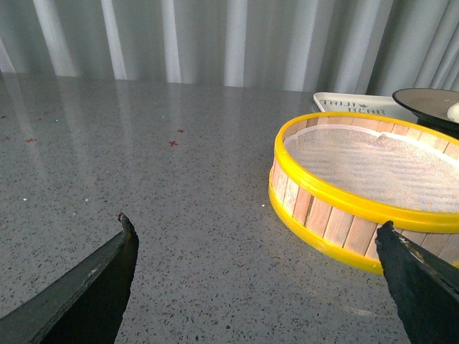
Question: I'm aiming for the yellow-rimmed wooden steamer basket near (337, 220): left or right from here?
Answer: Right

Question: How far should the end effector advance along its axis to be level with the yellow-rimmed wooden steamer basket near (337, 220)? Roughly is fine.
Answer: Approx. 0.11 meters

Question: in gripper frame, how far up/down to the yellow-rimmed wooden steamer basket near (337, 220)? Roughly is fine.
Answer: Down: 0.08 meters

